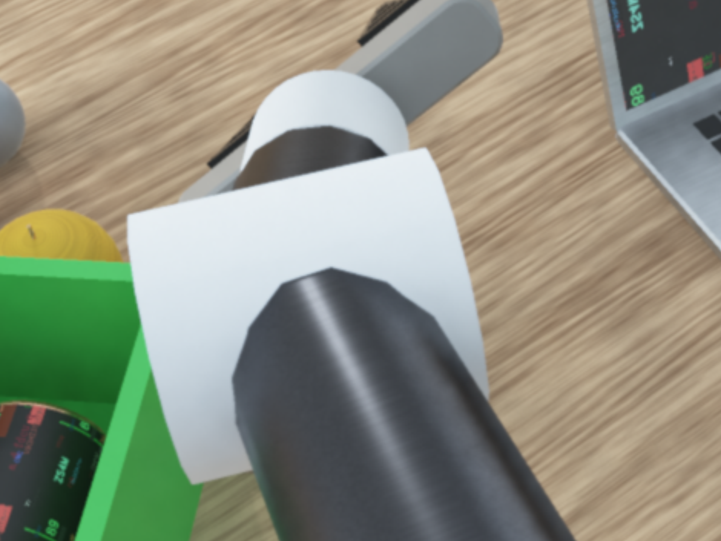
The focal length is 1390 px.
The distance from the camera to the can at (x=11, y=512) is 674 millimetres.
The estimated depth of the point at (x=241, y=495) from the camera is 752 millimetres.
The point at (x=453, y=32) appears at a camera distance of 482 millimetres.
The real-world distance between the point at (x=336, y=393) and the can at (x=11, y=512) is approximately 407 millimetres.
